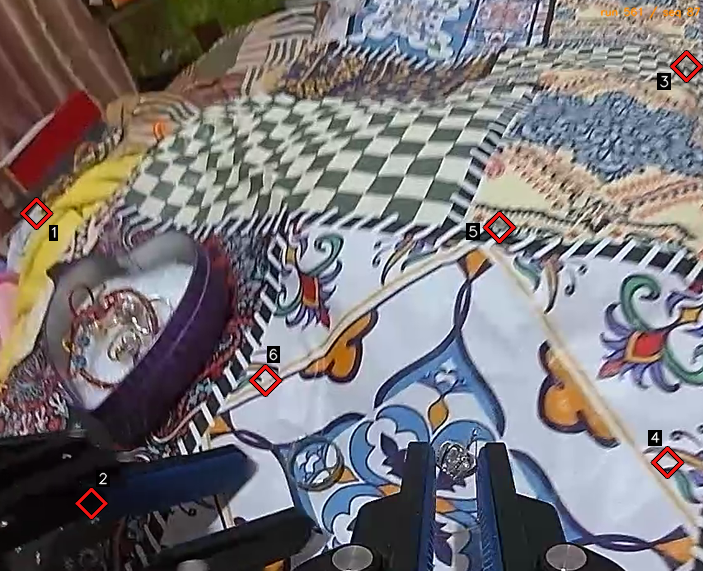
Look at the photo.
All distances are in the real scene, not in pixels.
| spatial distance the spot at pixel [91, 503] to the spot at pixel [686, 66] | 0.522 m |
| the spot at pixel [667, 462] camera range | 0.131 m |
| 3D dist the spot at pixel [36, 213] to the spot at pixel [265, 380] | 0.808 m |
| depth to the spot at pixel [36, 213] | 0.790 m |
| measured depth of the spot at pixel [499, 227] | 0.199 m |
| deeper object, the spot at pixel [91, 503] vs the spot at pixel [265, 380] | the spot at pixel [265, 380] |
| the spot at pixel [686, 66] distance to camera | 0.360 m |
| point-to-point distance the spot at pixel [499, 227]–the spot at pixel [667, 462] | 0.112 m |
